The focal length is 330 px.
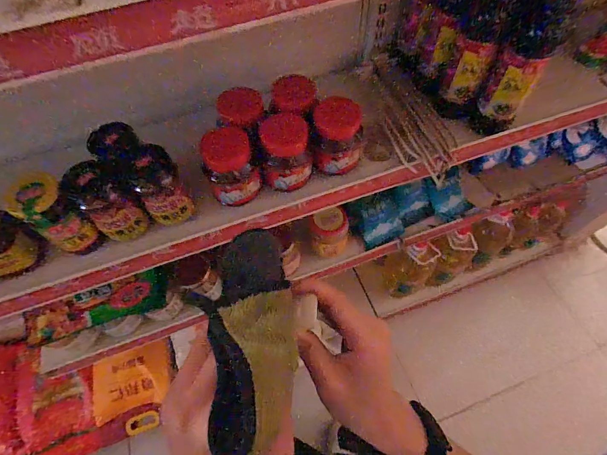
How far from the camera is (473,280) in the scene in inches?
53.20

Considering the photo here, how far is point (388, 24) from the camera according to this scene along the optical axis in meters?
0.628

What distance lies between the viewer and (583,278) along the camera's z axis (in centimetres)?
172.9

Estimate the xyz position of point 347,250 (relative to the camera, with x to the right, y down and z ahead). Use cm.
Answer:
(11.4, 5.9, 86.5)

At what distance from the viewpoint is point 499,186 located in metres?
0.999

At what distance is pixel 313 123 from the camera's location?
20.49 inches

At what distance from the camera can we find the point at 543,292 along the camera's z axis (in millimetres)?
1577

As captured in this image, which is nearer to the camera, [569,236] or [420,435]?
[420,435]

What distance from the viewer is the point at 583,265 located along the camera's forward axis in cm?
170.5

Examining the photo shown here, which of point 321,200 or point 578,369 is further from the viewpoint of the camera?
point 578,369

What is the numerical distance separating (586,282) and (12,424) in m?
2.537

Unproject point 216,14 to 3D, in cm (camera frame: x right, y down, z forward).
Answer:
(-7.2, -17.5, 27.6)

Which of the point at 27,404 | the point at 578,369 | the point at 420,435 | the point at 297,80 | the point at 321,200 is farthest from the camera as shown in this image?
the point at 578,369

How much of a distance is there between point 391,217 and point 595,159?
65.7 centimetres

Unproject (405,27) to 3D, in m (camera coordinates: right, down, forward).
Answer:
(0.189, -0.369, 0.619)

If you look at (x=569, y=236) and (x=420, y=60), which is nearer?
(x=420, y=60)

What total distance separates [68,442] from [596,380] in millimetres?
2095

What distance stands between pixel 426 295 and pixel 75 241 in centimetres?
118.6

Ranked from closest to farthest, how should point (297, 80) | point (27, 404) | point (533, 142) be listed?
point (297, 80) → point (533, 142) → point (27, 404)

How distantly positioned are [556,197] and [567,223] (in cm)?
44.3

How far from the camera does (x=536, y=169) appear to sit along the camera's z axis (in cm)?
100.1

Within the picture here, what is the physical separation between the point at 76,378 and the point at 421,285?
1.268 metres

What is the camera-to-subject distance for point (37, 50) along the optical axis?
9.64 inches
